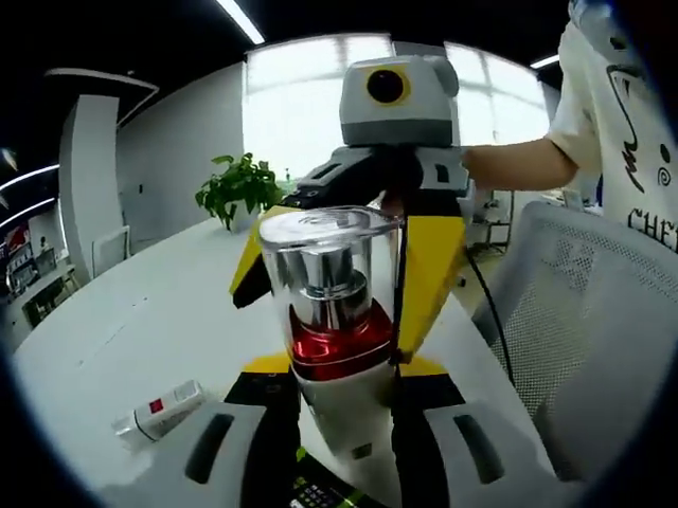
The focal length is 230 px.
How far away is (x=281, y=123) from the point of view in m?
2.094

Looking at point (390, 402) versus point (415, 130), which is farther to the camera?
point (415, 130)

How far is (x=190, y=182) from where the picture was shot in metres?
2.154

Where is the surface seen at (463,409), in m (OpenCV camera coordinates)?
(0.040, 0.052, 0.053)

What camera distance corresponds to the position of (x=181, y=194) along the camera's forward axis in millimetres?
2184

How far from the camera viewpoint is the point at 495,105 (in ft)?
6.100

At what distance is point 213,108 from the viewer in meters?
1.913

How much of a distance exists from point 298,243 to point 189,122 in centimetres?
311.4

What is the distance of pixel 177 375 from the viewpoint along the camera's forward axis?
0.576ft

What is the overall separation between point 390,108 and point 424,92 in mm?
25

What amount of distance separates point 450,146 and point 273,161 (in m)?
2.451

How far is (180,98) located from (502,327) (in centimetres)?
351.2

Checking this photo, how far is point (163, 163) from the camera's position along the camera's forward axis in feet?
6.650

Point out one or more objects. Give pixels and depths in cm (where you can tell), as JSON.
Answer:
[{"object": "red label", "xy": [157, 406]}, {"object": "white table", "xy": [127, 328]}, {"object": "potted plant", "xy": [239, 188], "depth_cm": 76.8}, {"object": "pump bottle", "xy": [331, 319]}]

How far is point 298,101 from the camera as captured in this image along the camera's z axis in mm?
2017

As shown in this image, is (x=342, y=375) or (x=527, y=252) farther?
(x=527, y=252)

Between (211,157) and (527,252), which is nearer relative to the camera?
(527,252)

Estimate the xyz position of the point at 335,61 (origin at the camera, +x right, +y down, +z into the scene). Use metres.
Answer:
(-0.099, -2.168, 1.851)
